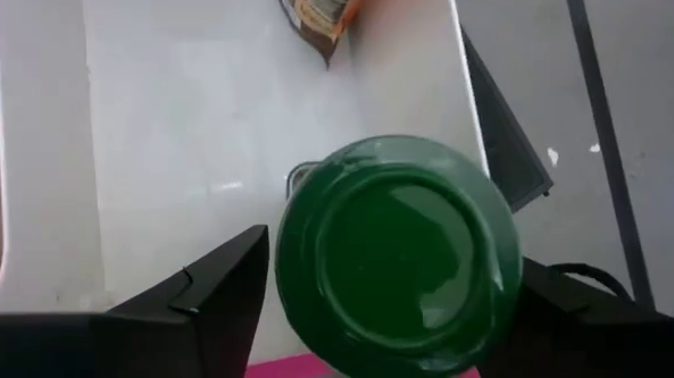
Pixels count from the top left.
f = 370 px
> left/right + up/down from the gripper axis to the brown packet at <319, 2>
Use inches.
left 0.4 inches, up 2.7 inches
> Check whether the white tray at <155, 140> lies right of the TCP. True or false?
false
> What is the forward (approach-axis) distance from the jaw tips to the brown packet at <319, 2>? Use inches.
2.3 inches
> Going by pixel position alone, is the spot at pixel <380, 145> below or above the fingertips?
above
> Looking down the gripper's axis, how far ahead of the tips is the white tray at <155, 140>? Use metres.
0.061 metres
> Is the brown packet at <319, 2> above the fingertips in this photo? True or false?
true
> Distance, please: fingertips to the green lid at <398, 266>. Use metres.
0.047 metres
